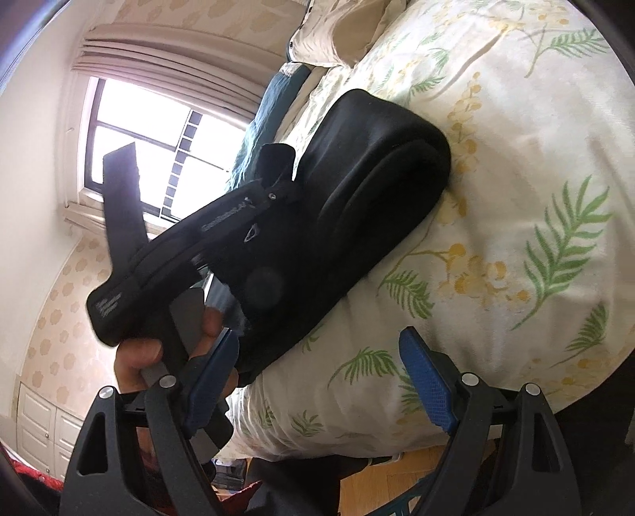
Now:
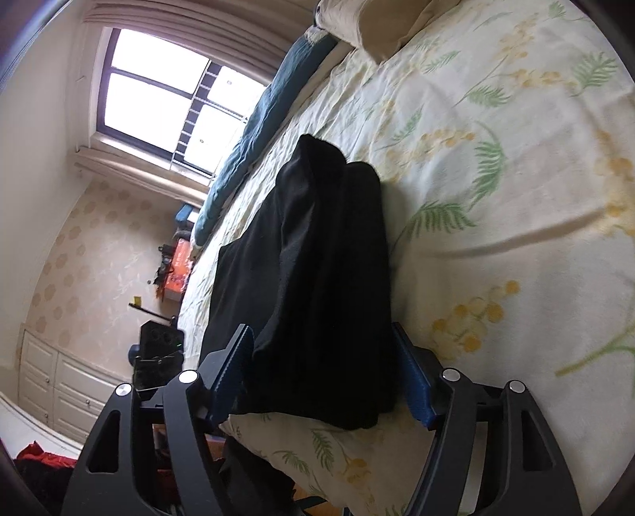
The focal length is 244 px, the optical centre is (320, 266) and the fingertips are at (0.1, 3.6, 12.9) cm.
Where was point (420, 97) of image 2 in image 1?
[391, 61]
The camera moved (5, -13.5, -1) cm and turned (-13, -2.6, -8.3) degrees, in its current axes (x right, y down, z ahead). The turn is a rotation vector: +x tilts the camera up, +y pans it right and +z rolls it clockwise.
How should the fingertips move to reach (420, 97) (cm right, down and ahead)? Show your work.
Same point in image 1: (391, 61)
Lens distortion: too large to triangulate
Estimated depth ≈ 15.7 cm
Right of the camera ≈ 8.5 cm
Down from the camera ≈ -14.3 cm
From the fingertips = (right, down, depth) - fingertips = (8.5, -14.3, 15.7) - (0.1, 3.6, 12.9) = (8.4, -17.9, 2.8) cm
Between the fingers? no
